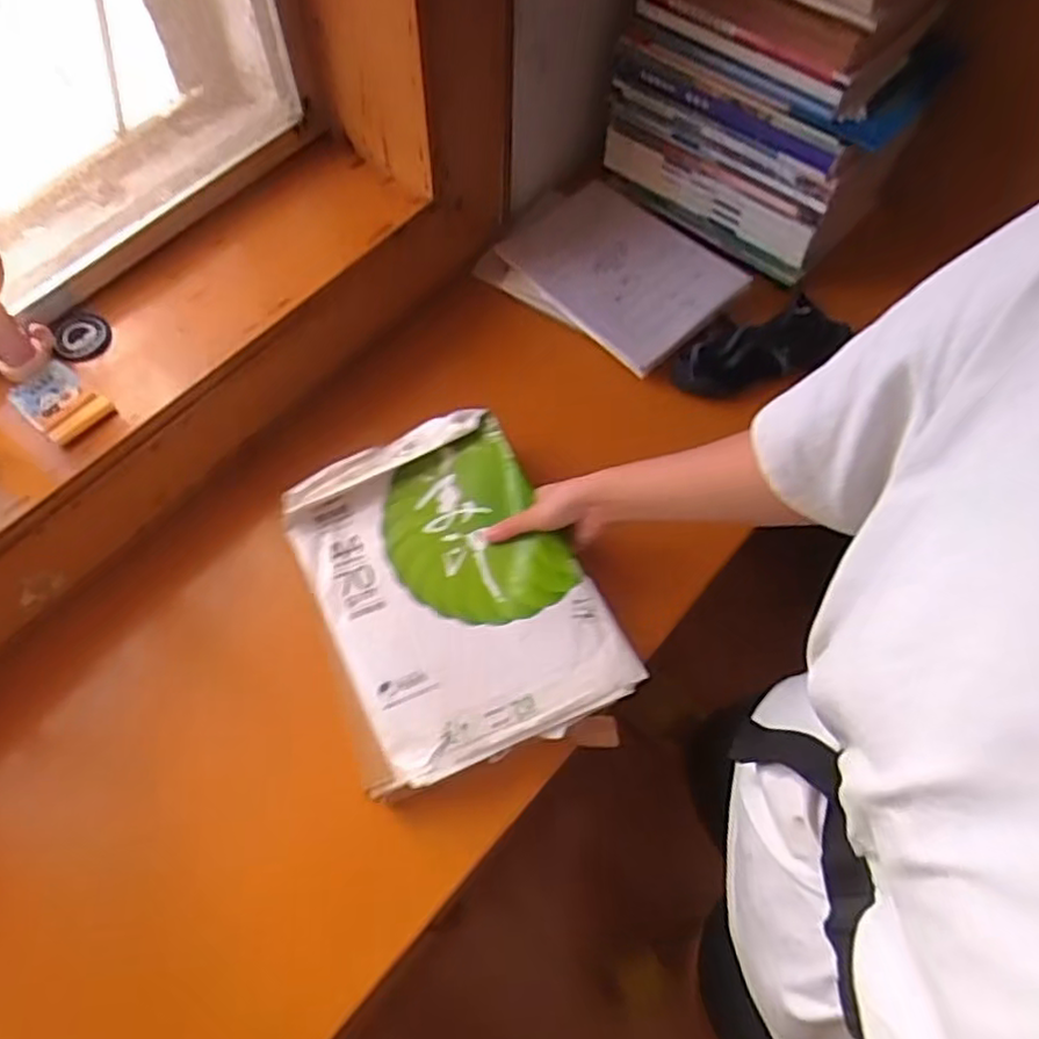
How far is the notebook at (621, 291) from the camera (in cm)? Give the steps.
Opposite edges: (531, 209), (705, 325)
Physical size: about 25.8 cm
Size in pixels = sqrt((705 - 531)^2 + (325 - 209)^2) = 209 px
Focal length: about 730 px
Distance from the camera = focal length * physical size / size in pixels = 730 * 25.8 / 209 = 90.1 cm
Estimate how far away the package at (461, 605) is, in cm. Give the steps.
Opposite edges: (436, 416), (555, 741)
Physical size: about 33.8 cm
Size in pixels = sqrt((555 - 436)^2 + (741 - 416)^2) = 346 px
Distance from the camera = focal length * physical size / size in pixels = 730 * 33.8 / 346 = 71.3 cm
